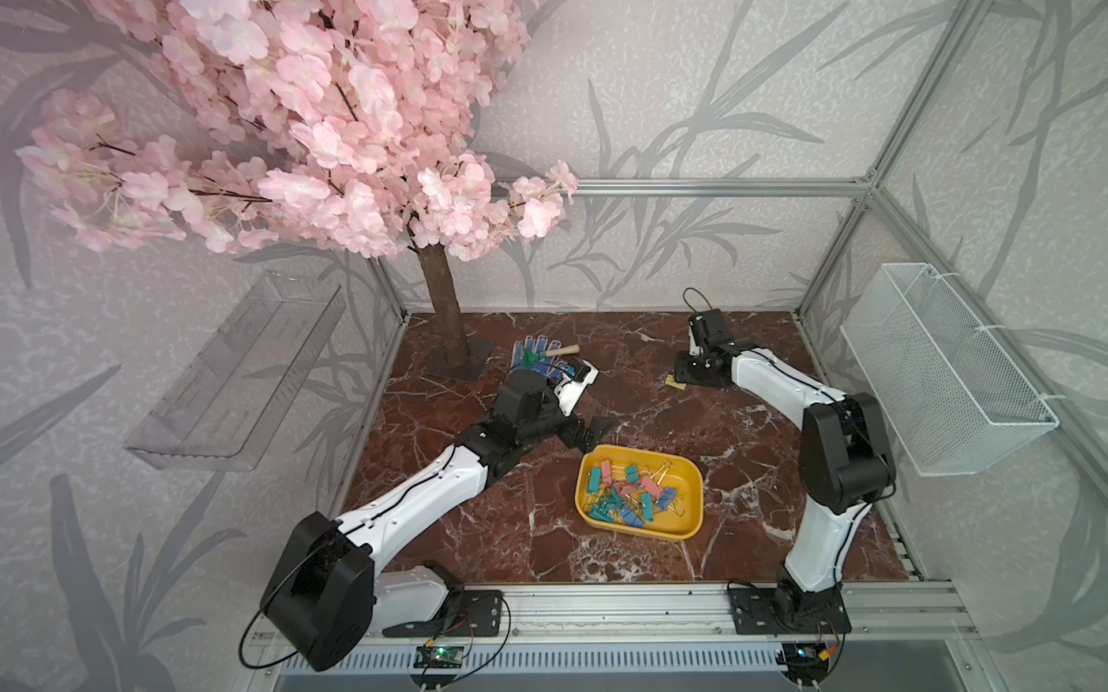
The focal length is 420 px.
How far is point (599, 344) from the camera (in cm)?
116.0
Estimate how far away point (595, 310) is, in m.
1.254
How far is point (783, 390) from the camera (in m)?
0.586
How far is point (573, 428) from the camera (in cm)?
70.0
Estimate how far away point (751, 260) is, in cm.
115.6
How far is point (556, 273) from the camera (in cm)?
118.0
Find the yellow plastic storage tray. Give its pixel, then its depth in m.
(684, 474), 0.902 m
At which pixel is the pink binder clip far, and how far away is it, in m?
(651, 486), 0.871 m
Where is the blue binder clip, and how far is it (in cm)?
(669, 493), 87.8 cm
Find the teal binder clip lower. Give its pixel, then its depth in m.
(595, 479), 0.889 m
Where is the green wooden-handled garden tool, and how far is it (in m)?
(530, 358), 1.119 m
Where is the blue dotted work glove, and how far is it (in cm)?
(531, 352), 113.7 cm
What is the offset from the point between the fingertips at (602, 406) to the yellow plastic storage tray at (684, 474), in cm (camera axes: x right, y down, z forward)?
18.0, 15.9, 11.4
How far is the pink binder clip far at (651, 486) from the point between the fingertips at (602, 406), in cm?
22.0
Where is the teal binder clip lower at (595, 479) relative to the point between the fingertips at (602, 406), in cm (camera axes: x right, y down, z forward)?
-1.0, 16.6, 10.1
